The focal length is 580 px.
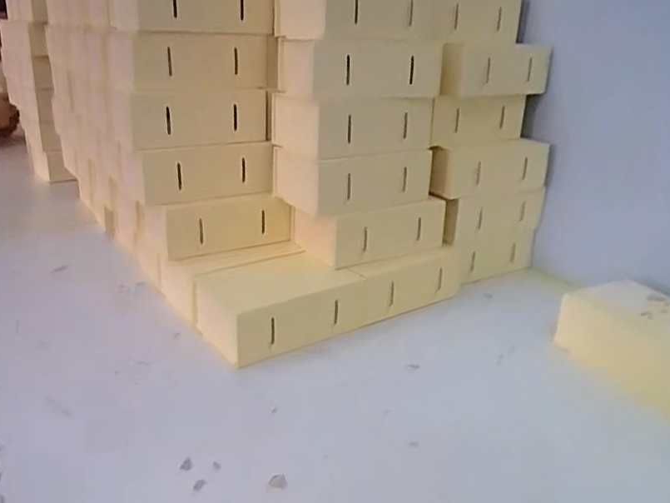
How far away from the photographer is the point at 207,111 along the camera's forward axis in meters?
0.664

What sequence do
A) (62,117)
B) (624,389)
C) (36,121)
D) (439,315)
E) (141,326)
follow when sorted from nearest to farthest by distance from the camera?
(624,389)
(141,326)
(439,315)
(62,117)
(36,121)

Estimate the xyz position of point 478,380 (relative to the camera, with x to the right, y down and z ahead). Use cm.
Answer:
(14.0, 12.7, 57.4)

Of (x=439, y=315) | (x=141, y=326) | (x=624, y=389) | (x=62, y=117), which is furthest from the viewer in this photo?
(x=62, y=117)

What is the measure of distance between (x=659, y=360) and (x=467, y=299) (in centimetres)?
23.6

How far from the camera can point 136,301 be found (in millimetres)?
689

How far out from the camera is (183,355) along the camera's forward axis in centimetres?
57.8

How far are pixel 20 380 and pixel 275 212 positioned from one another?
12.97 inches

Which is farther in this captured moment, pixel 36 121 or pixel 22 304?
pixel 36 121

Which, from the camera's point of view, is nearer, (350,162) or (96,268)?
(350,162)

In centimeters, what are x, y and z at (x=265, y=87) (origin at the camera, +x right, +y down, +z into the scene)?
(-8.3, -19.6, 68.8)

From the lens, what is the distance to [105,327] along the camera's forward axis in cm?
62.0

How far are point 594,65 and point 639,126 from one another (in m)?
0.095

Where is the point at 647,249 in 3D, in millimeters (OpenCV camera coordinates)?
(395, -3, 748)

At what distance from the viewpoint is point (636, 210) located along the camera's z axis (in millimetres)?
760

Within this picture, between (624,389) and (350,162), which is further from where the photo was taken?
(350,162)

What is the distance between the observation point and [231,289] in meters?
0.593

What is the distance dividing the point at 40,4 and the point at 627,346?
109.3 cm

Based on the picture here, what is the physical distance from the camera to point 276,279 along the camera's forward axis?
0.623 meters

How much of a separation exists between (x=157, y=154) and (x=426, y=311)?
0.365 meters

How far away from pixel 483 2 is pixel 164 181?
0.458 m

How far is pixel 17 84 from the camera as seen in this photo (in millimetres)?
1180

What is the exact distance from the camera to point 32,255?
781 mm
